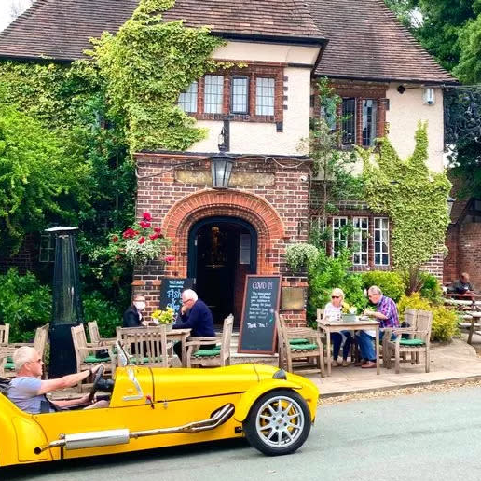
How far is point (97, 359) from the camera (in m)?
10.133
